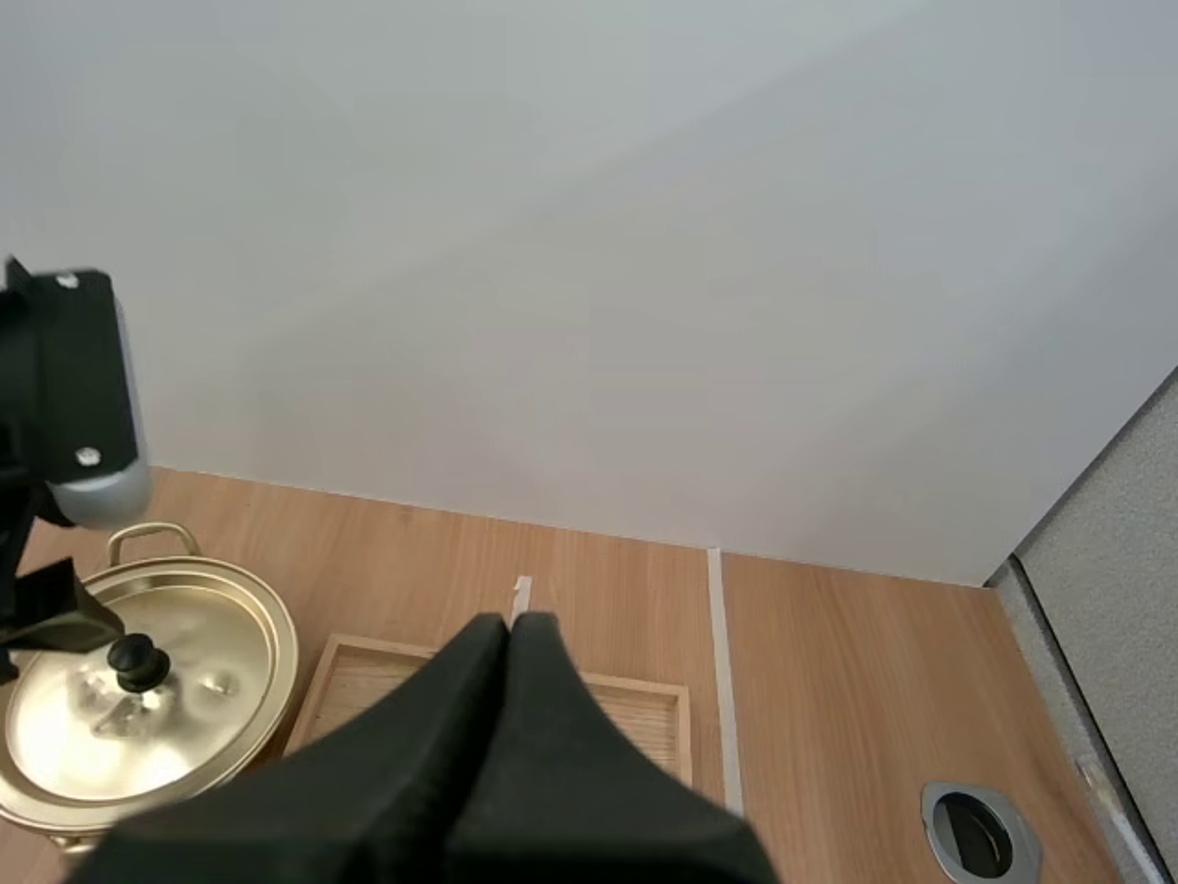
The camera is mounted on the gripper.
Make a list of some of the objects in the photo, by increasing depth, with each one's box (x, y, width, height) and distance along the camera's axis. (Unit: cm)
- gold pot with lid: [0, 523, 298, 330]; 41.8 cm
- wooden tray: [283, 634, 409, 151]; 49.9 cm

